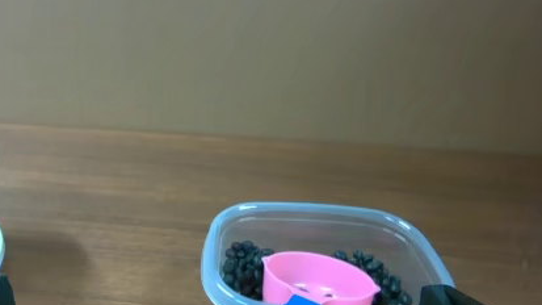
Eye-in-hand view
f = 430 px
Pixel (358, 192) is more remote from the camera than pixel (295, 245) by 7 in.
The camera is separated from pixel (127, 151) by 22 in.
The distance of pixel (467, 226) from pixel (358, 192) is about 5 in.
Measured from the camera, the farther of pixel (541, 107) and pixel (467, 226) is pixel (541, 107).
